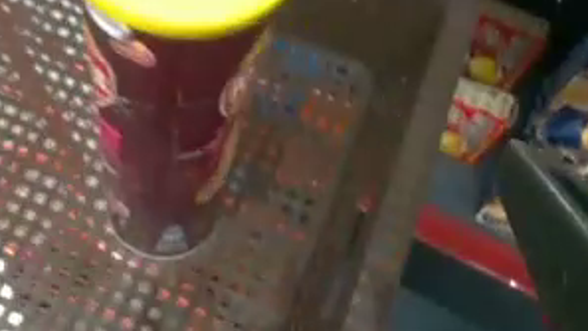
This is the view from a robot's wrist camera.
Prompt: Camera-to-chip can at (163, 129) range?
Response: 9.8 in

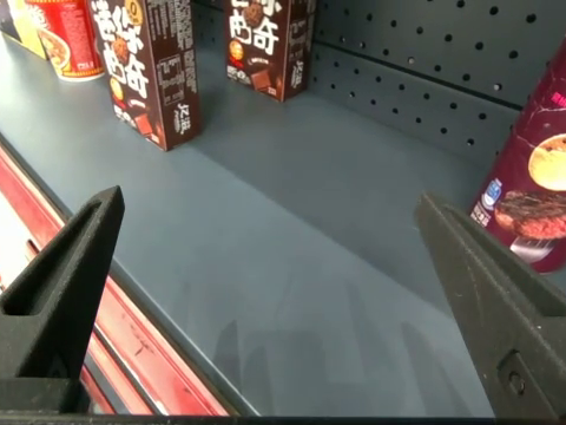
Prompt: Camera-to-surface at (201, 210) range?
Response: 11.0 in

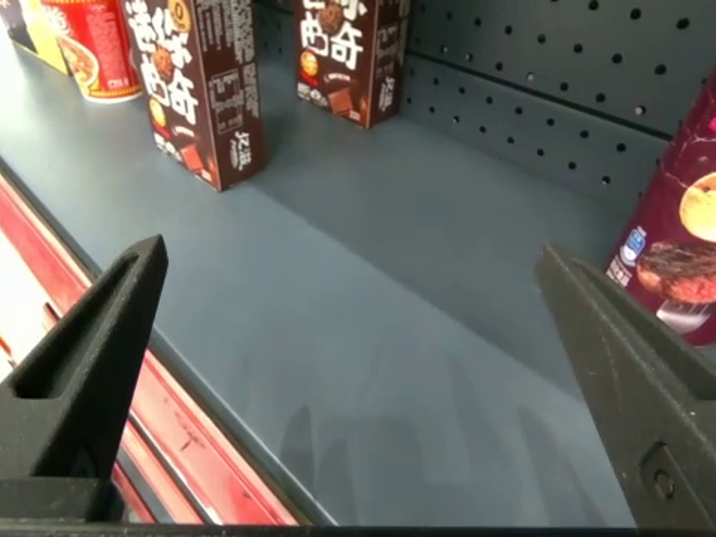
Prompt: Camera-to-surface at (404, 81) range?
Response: 16.0 in

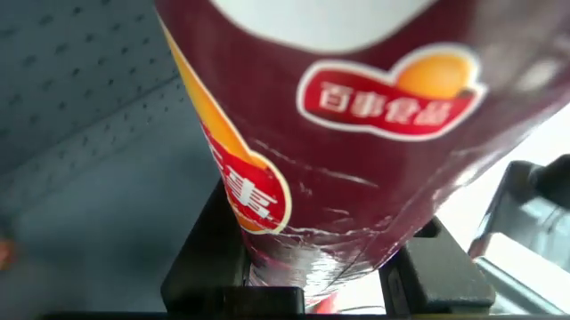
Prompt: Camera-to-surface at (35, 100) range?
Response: 8.8 in

